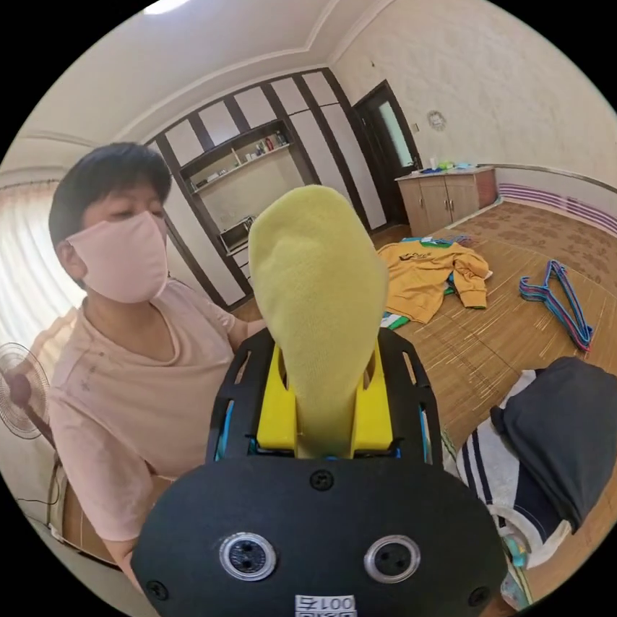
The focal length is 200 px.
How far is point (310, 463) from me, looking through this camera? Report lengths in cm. 4.6 cm.
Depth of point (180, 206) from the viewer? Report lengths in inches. 98.4 in.
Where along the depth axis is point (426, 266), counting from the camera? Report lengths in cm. 76.3 cm.
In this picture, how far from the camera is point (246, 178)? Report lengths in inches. 110.7 in.
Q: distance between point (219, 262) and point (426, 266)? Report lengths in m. 2.974 m.
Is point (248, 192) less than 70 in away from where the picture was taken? No.
